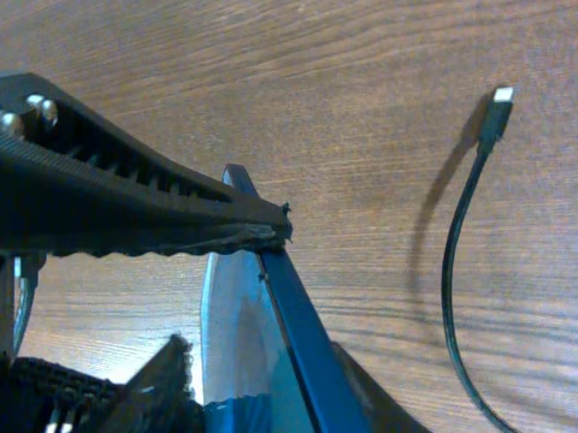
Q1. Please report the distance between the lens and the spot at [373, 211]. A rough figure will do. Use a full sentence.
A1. Looking through the camera, the spot at [373, 211] is about 22 centimetres away.

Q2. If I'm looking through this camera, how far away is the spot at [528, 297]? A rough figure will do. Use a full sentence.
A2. From the viewpoint of this photo, the spot at [528, 297] is 19 centimetres away.

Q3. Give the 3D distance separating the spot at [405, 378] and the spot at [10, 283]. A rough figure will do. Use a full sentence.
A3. distance from the spot at [405, 378] to the spot at [10, 283] is roughly 19 centimetres

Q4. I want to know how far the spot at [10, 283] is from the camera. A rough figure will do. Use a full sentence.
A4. The spot at [10, 283] has a depth from the camera of 11 centimetres.

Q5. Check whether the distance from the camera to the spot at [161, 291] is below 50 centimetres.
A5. yep

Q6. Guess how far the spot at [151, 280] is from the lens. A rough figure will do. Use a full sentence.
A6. The camera sees the spot at [151, 280] at a depth of 28 centimetres.

